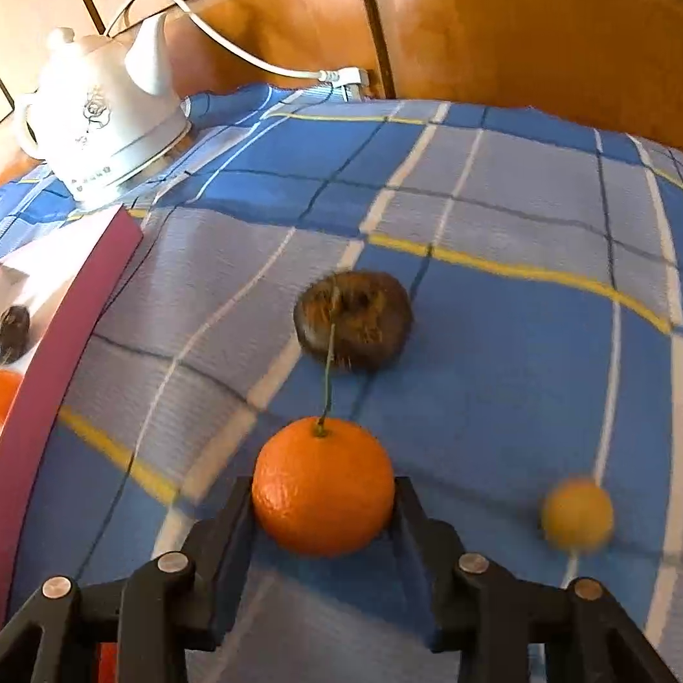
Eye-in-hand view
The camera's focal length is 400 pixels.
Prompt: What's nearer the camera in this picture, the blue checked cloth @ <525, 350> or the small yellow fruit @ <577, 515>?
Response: The small yellow fruit.

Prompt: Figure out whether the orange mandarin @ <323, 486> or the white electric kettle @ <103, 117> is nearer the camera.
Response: The orange mandarin.

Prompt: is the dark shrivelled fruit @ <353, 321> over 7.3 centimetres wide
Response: No.

